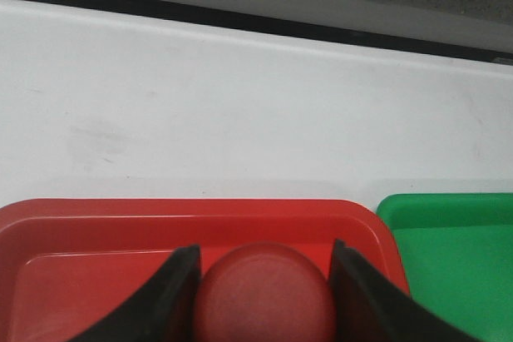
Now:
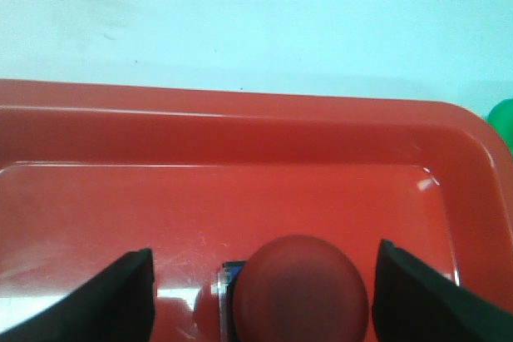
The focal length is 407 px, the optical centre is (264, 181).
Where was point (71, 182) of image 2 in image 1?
[80, 267]
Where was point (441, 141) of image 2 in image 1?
[344, 227]
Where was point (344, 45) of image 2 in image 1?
[278, 158]
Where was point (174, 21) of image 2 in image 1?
[155, 146]
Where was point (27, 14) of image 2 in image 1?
[49, 147]
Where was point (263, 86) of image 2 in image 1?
[219, 190]
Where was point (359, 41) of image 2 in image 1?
[289, 154]
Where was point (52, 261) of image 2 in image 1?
[66, 325]
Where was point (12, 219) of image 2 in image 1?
[37, 295]
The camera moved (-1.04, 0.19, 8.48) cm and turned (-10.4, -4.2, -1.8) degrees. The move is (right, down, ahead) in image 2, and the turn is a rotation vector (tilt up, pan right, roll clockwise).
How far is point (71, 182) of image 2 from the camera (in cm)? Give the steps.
Match in image 1: (80, 267)
Lens distortion: small
Corrected for the turn = (80, 267) rotated by (10.4, 4.2, 1.8) degrees = (117, 185)
Disparity in x = 117 − 71 = 46 px
Pixels from centre = 117 − 264 = -147 px
Depth = (focal length × move right − pixels from centre × move ahead) ÷ disparity = (407 × (-1.04) − (-147) × 8.48) ÷ 46 = (-423.28 − (-1246.56)) ÷ 46 = 823.28 ÷ 46 = 17.9 cm
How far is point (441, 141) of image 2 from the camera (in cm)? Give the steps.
Match in image 1: (344, 227)
Lens distortion: small
Corrected for the turn = (344, 227) rotated by (10.4, 4.2, 1.8) degrees = (375, 156)
Disparity in x = 375 − 441 = -66 px
Pixels from centre = 375 − 264 = 111 px
Depth = (focal length × move right − pixels from centre × move ahead) ÷ disparity = (407 × (-1.04) − 111 × 8.48) ÷ (-66) = (-423.28 − 941.28) ÷ (-66) = -1364.56 ÷ (-66) = 20.7 cm
